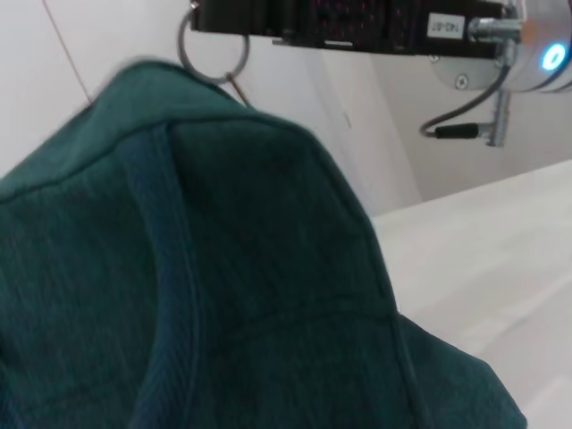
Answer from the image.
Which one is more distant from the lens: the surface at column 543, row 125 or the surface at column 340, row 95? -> the surface at column 543, row 125
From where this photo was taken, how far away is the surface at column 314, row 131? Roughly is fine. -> 3 feet
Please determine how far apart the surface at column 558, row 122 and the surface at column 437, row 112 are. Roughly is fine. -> 1 foot
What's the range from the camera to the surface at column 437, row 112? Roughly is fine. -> 5 feet
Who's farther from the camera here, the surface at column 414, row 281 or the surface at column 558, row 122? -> the surface at column 558, row 122
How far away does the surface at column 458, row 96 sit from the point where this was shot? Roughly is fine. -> 5 feet
